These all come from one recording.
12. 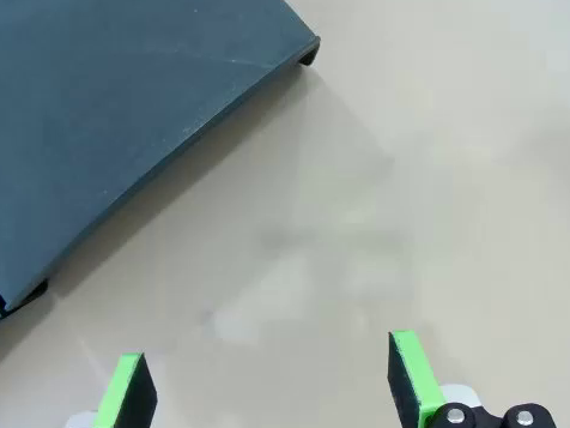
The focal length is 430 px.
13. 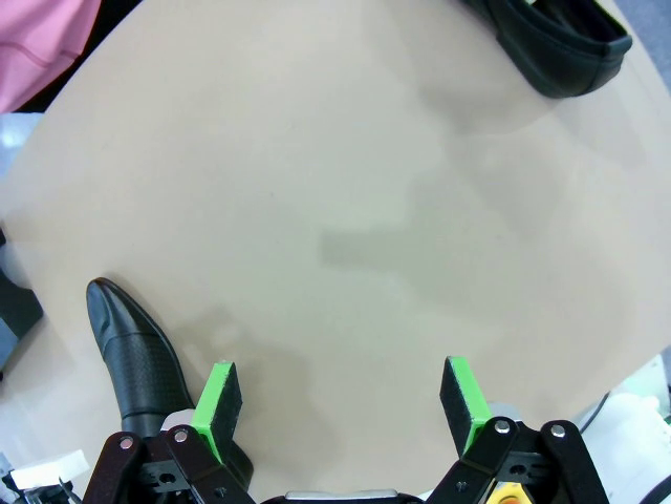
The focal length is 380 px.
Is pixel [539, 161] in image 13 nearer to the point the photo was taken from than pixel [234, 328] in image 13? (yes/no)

yes

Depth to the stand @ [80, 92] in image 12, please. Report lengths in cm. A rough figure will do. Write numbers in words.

twenty centimetres

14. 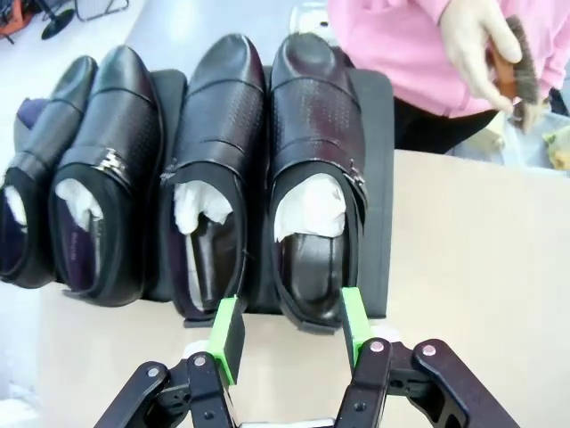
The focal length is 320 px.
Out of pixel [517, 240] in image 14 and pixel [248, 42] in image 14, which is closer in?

pixel [248, 42] in image 14

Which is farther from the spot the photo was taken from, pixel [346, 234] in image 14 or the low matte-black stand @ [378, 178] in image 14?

the low matte-black stand @ [378, 178] in image 14

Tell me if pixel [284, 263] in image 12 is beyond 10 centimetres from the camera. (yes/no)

yes

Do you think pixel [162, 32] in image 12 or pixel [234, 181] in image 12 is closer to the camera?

pixel [162, 32] in image 12

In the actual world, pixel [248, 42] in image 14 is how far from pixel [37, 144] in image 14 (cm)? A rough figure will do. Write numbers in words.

twenty-four centimetres

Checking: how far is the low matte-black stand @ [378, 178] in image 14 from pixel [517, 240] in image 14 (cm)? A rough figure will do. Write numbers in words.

twenty-five centimetres

